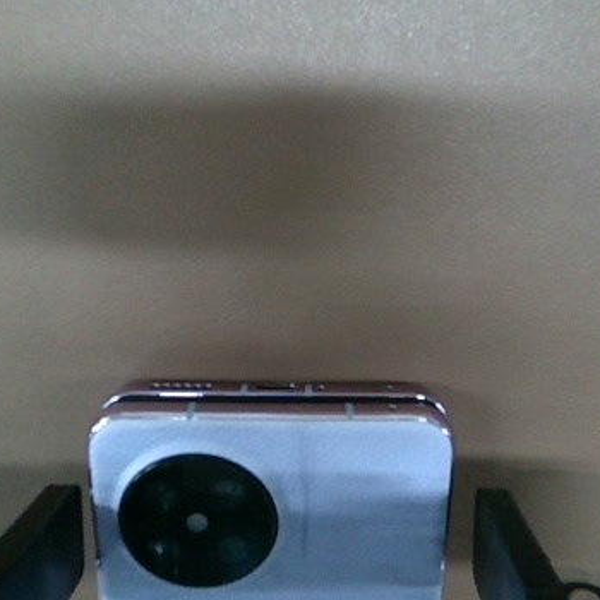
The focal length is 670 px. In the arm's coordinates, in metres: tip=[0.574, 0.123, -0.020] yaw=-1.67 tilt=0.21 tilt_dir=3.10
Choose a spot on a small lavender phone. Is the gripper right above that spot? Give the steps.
Small lavender phone: pixel (283, 501)
Going straight down, the gripper lands at: (280, 502)
Gap right in the image ≈ 0.003 m
Gap up in the image ≈ 0.019 m
Image right, in the arm's axes = (cos(yaw), sin(yaw)) = (cos(-1.67), sin(-1.67)) = (-0.099, -0.995)
Image up, in the arm's axes = (-sin(yaw), cos(yaw)) = (0.995, -0.099)
Move = gap right × image right + gap up × image up = 0.003 × (-0.099, -0.995) + 0.019 × (0.995, -0.099) = (0.019, -0.005) m
Target = tip + move = (0.574, 0.123) + (0.019, -0.005) = (0.593, 0.118) m
Length of the move = √(0.019² + (-0.005)²) = 0.01965 m
Lined up (within 0.02 m)? 0.01965 < 0.02, so yes
